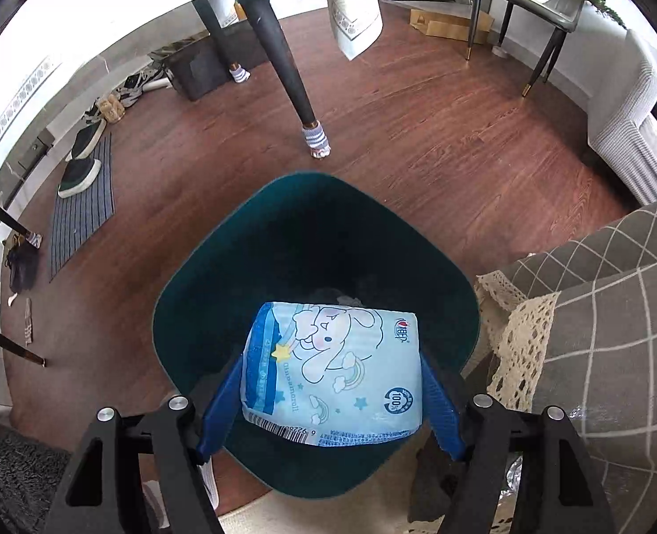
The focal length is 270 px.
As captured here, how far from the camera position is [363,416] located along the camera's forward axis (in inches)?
3.50

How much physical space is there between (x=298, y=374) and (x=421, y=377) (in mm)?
48

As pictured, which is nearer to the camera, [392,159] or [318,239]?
[318,239]

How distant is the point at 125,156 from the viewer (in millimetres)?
707

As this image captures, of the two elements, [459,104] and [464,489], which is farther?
[459,104]

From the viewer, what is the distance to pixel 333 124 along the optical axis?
0.651 m

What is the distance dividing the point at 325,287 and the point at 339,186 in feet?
0.881

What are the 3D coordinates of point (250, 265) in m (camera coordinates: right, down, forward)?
(-0.086, -0.002, 0.292)

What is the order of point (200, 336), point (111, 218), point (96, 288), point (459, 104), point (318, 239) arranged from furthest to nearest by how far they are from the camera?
1. point (459, 104)
2. point (111, 218)
3. point (96, 288)
4. point (318, 239)
5. point (200, 336)

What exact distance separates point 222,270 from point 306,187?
0.114 m

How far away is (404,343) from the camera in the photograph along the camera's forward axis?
4.14 inches

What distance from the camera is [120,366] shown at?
1.519 feet

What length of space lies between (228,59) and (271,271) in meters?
0.838

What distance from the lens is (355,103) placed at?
0.681m

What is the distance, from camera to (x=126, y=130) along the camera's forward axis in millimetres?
779

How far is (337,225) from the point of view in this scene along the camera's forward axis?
29.6cm

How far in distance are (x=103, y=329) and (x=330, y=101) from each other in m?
0.872

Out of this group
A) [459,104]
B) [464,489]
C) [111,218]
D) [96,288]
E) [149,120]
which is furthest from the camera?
[149,120]

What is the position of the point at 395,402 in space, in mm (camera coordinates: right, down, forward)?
(25, 50, 90)

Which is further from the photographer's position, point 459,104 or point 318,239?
point 459,104

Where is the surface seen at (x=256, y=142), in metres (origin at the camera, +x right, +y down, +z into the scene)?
(-0.187, -0.328, 0.646)

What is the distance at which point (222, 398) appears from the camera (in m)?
0.079

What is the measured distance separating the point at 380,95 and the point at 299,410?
2.776 ft
